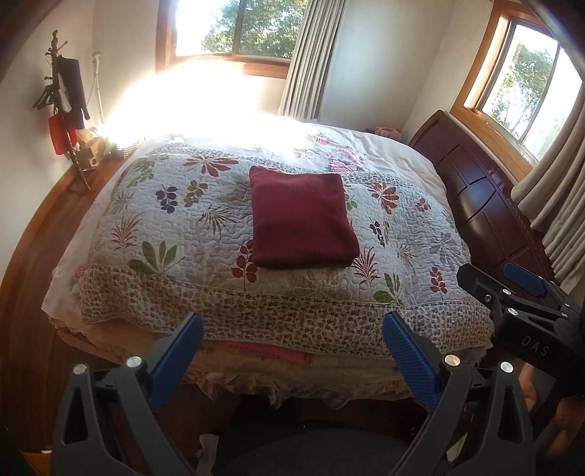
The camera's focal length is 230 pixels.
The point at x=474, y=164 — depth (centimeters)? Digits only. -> 98.6
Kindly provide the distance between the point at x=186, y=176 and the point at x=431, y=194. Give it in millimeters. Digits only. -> 1224
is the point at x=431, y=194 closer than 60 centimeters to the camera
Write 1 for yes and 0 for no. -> 0
